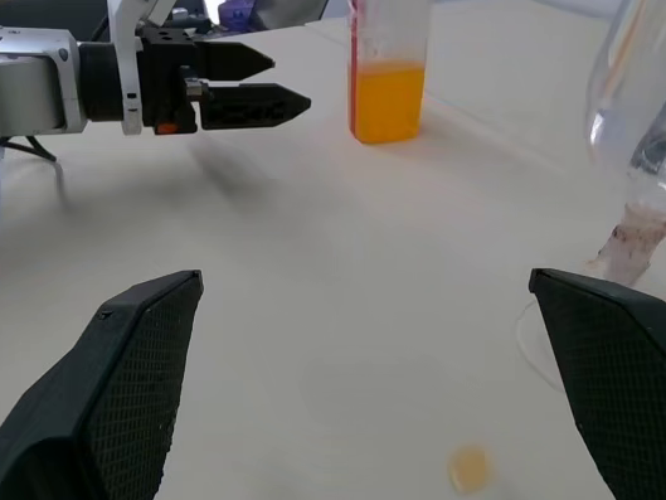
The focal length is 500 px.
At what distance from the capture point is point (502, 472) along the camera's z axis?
0.192 metres

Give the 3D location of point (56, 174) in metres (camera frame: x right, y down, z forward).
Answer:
(-0.213, -0.058, 0.372)

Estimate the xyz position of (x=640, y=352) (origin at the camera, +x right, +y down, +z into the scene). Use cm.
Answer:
(4.3, 1.4, 7.1)

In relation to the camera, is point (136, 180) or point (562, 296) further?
point (136, 180)

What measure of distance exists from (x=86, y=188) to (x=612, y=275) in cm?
33.8

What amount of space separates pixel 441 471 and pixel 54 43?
0.309 m

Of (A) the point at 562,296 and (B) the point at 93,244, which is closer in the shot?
(A) the point at 562,296

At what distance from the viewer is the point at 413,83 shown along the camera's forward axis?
38.3 centimetres

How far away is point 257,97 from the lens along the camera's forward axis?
0.320 meters

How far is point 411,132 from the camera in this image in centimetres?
41.1

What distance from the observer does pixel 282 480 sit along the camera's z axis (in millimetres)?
189

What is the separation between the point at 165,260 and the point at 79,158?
0.168 m

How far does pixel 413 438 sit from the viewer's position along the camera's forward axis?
0.202 metres

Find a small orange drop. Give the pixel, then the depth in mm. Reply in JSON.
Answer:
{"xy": [470, 467], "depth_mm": 193}

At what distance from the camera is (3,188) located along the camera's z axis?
1.152ft

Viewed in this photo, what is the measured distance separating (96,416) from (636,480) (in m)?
0.076

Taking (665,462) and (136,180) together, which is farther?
(136,180)

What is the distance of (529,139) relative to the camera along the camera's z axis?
0.407 metres
